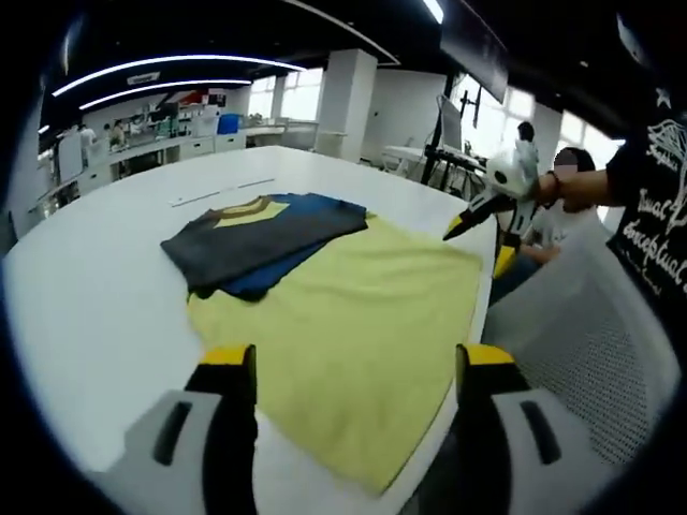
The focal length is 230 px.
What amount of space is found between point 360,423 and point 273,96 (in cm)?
746.9

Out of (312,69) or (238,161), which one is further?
(312,69)

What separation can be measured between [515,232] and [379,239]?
215mm

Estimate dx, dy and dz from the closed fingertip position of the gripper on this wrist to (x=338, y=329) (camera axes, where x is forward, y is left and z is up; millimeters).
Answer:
(78, 12, -21)

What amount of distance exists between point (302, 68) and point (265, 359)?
6851mm

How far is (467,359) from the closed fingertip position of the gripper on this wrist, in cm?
6.6

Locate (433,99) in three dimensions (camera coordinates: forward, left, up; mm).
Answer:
(3948, -1743, 3380)

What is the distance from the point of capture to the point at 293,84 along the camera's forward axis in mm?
4920

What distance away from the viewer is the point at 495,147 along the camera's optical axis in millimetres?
3623

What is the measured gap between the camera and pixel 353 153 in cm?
461.2

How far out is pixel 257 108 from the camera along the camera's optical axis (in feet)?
17.43

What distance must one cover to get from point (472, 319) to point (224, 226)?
1.237 ft

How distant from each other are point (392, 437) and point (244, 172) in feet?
2.40

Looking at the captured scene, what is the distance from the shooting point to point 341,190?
561mm

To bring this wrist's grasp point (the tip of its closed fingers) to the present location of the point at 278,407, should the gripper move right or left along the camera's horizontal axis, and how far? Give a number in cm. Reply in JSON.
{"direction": "left", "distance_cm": 5.2}

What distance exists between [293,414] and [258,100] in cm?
762.4

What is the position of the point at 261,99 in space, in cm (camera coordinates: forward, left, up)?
(532.9, 282.7, 467.1)

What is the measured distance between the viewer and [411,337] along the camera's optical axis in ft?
0.68

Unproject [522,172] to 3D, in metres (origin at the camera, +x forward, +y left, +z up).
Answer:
(0.233, -0.230, 0.110)

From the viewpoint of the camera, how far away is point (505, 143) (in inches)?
137.19

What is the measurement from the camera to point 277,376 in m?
0.15

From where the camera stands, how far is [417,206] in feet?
1.80

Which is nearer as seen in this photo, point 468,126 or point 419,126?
point 468,126

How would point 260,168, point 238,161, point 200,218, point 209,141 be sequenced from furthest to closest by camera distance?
point 209,141
point 238,161
point 260,168
point 200,218

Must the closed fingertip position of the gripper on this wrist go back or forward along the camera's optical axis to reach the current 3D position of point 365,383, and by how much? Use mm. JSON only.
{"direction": "forward", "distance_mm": 34}

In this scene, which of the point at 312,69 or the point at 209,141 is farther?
the point at 312,69

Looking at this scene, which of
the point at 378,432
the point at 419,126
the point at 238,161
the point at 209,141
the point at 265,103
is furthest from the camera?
the point at 265,103
